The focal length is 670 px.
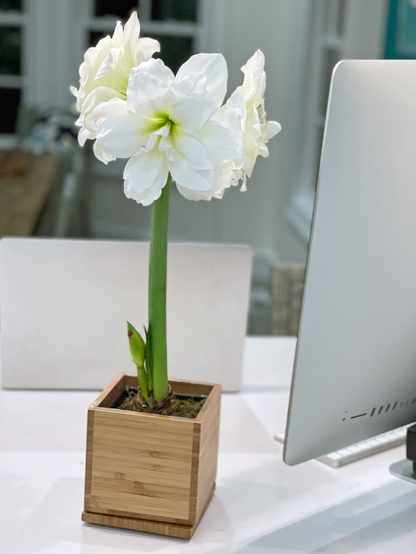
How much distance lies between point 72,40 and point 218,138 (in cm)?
389

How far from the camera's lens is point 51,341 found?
3.57 feet

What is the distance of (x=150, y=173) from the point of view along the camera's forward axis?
0.64 metres

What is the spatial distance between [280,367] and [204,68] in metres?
0.77

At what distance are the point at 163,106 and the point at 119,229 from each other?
12.9ft

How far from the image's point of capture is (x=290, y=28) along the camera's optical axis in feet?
13.3

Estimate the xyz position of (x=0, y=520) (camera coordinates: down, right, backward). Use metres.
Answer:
(0.27, -0.23, -0.76)

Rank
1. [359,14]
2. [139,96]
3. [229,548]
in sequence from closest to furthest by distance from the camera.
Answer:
[139,96]
[229,548]
[359,14]

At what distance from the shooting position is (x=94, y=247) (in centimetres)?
106

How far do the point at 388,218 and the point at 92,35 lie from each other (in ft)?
12.9

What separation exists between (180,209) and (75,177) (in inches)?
33.6

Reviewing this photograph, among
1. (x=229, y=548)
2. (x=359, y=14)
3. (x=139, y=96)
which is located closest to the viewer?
(x=139, y=96)

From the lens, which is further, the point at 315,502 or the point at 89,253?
the point at 89,253

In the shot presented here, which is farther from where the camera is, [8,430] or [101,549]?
[8,430]

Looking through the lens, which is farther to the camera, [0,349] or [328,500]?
[0,349]

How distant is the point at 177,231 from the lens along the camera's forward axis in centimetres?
448

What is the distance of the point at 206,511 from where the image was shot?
2.64ft

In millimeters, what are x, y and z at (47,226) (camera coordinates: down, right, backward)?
(-286, -905, -3783)

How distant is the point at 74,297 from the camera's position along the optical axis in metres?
1.07

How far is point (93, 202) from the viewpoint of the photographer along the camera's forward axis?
4.47 metres

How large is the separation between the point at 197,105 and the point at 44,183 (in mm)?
3070

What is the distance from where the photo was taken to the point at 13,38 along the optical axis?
427 centimetres

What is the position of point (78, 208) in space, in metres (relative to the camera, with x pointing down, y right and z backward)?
(-0.44, -0.82, -4.27)
